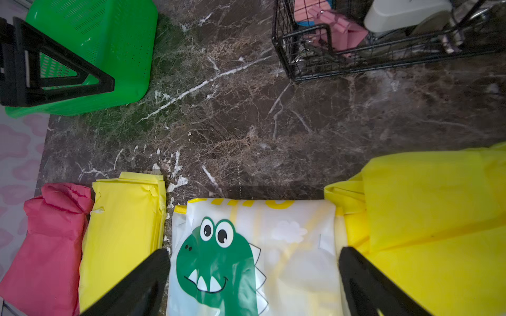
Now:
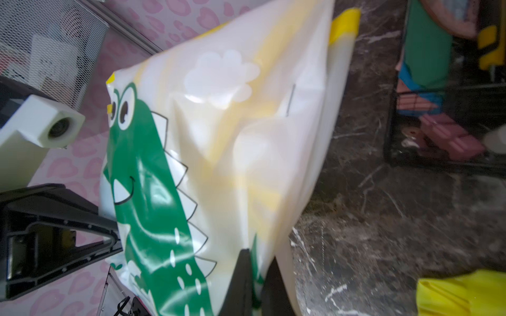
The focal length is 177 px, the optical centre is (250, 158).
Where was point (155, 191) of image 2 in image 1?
moved
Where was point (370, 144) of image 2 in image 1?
[276, 66]
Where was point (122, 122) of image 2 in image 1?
moved
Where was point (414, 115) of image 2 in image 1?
[310, 22]
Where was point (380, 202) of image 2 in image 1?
[289, 123]
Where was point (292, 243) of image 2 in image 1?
[211, 193]
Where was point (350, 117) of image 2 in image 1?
[256, 43]
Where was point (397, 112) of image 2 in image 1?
[297, 26]
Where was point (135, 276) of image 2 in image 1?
out of view
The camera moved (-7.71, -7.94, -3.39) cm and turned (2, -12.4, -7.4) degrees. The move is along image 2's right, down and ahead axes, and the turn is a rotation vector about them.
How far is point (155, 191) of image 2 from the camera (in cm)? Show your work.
In image 1: it moved, so can't triangulate
Depth ~ 11.6 cm
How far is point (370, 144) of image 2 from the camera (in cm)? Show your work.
In image 1: (276, 66)
Lens distortion: small, but non-square pixels can throw off triangulation
Depth ~ 26.2 cm
